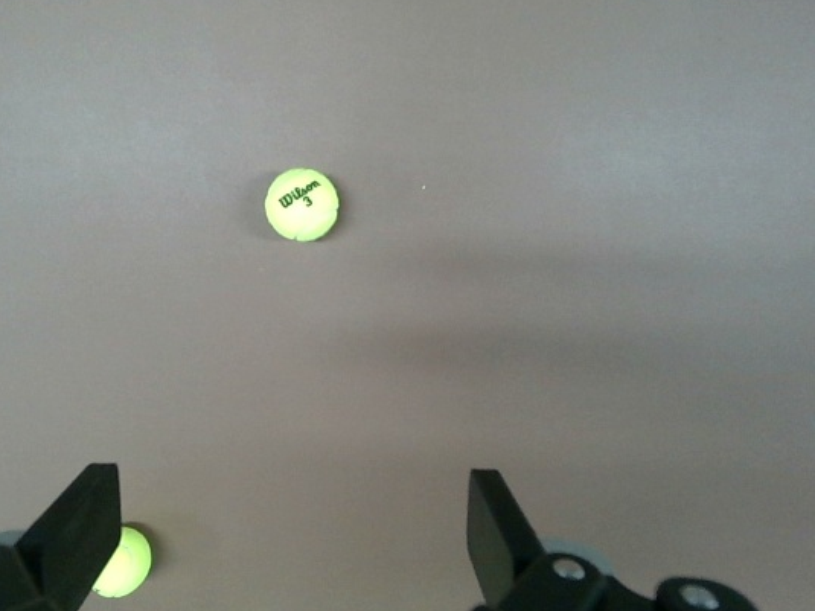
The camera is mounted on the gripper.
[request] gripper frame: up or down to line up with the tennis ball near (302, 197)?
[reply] up
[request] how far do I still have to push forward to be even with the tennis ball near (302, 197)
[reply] 38.1 cm
